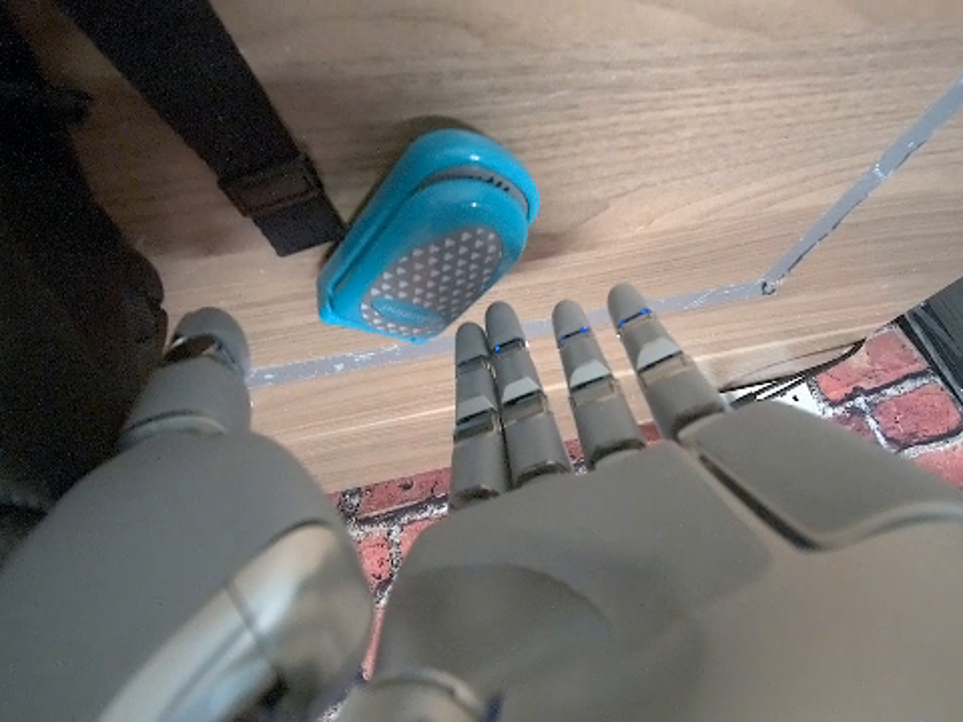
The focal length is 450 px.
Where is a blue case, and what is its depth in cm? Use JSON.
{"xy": [436, 241], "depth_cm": 14.0}
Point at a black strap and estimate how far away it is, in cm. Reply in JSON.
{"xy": [163, 39], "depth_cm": 10.5}
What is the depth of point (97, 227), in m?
0.130
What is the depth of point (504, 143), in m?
0.153
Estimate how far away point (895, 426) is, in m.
0.534
